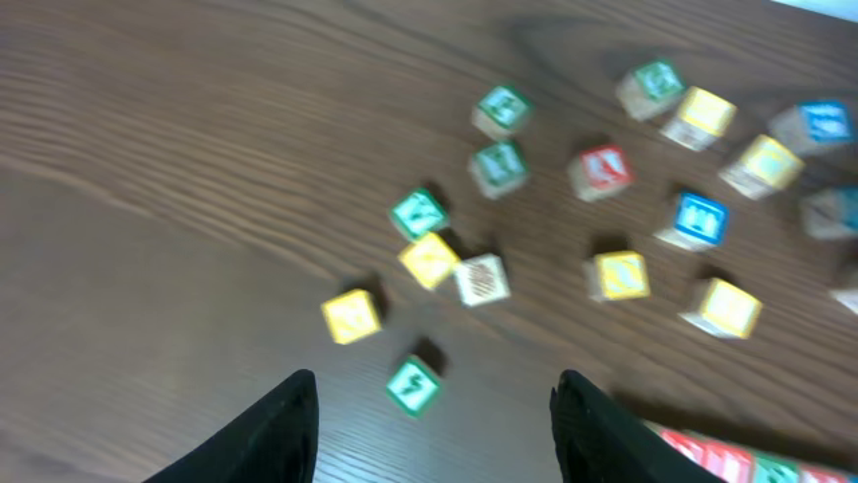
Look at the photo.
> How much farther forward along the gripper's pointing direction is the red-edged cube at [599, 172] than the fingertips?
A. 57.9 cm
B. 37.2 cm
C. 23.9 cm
C. 23.9 cm
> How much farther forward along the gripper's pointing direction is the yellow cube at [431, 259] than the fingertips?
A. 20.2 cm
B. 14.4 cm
A. 20.2 cm
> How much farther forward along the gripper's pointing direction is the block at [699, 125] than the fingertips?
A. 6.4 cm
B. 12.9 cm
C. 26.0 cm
C. 26.0 cm
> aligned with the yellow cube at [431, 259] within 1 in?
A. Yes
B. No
B. No
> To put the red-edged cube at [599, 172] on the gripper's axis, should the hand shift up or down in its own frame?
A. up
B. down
B. down
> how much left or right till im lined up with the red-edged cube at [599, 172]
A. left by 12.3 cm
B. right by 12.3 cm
B. right by 12.3 cm
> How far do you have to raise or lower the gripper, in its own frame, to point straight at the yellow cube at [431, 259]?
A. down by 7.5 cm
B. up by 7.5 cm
A. down by 7.5 cm
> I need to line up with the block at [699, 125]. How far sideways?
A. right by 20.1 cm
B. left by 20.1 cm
A. right by 20.1 cm
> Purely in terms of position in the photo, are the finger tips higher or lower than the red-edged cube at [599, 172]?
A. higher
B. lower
B. lower
